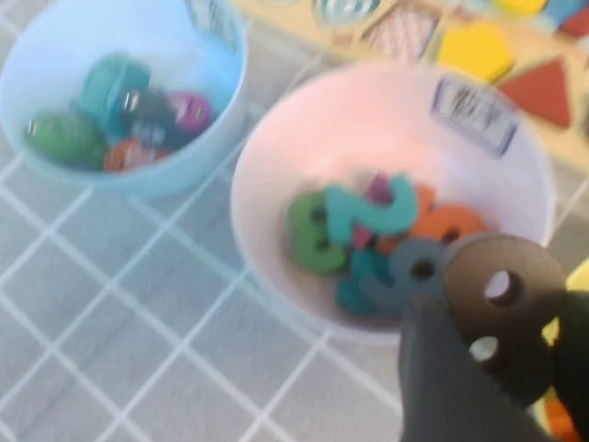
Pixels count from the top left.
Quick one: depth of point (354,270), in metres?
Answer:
About 0.232 metres.
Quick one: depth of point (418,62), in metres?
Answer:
About 0.280 metres.
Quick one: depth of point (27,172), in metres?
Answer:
About 0.299 metres.
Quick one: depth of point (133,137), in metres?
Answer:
About 0.269 metres.
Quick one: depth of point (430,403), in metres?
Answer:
About 0.073 metres.
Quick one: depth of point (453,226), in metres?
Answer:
About 0.234 metres.
